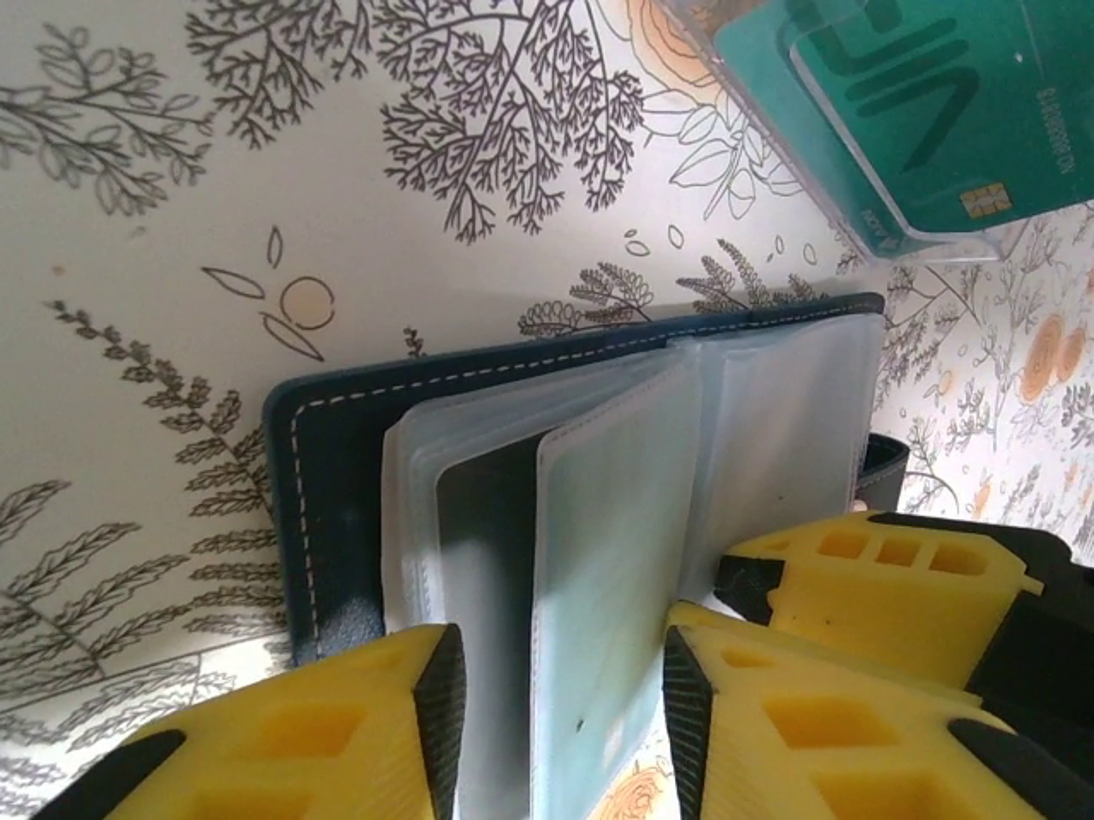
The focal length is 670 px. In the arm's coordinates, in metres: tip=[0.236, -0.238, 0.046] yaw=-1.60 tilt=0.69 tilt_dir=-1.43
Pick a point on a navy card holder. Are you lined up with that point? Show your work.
Navy card holder: pixel (327, 496)
Going straight down, the gripper lands at: (481, 586)
Error right in the image ~ -0.021 m
Error up in the image ~ 0.021 m
Image right, in the arm's axes = (cos(yaw), sin(yaw)) = (cos(-1.60), sin(-1.60)) = (-0.029, -1.000)
Image up, in the arm's axes = (-sin(yaw), cos(yaw)) = (1.000, -0.029)
Move = error right * image right + error up * image up = -0.021 * (-0.029, -1.000) + 0.021 * (1.000, -0.029) = (0.022, 0.020) m
New position = tip + move = (0.236, -0.238) + (0.022, 0.020) = (0.258, -0.218) m
Distance to move = sqrt(0.022**2 + 0.020**2) = 0.030 m
Lined up (within 0.02 m)? 0.030 >= 0.02, so no
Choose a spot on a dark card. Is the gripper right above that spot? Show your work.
Dark card: pixel (488, 547)
Going straight down, the gripper lands at: (481, 586)
Error right in the image ~ 0.002 m
Error up in the image ~ 0.007 m
Image right, in the arm's axes = (cos(yaw), sin(yaw)) = (cos(-1.60), sin(-1.60)) = (-0.029, -1.000)
Image up, in the arm's axes = (-sin(yaw), cos(yaw)) = (1.000, -0.029)
Move = error right * image right + error up * image up = 0.002 * (-0.029, -1.000) + 0.007 * (1.000, -0.029) = (0.007, -0.002) m
New position = tip + move = (0.236, -0.238) + (0.007, -0.002) = (0.243, -0.240) m
Distance to move = sqrt(0.007**2 + (-0.002)**2) = 0.007 m
Lined up (within 0.02 m)? 0.007 < 0.02, so yes
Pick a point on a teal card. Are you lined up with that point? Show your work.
Teal card: pixel (906, 120)
Going straight down, the gripper lands at: (481, 586)
Error right in the image ~ 0.088 m
Error up in the image ~ 0.072 m
Image right, in the arm's axes = (cos(yaw), sin(yaw)) = (cos(-1.60), sin(-1.60)) = (-0.029, -1.000)
Image up, in the arm's axes = (-sin(yaw), cos(yaw)) = (1.000, -0.029)
Move = error right * image right + error up * image up = 0.088 * (-0.029, -1.000) + 0.072 * (1.000, -0.029) = (0.069, -0.090) m
New position = tip + move = (0.236, -0.238) + (0.069, -0.090) = (0.305, -0.328) m
Distance to move = sqrt(0.069**2 + (-0.090)**2) = 0.113 m
Lined up (within 0.02 m)? 0.113 >= 0.02, so no
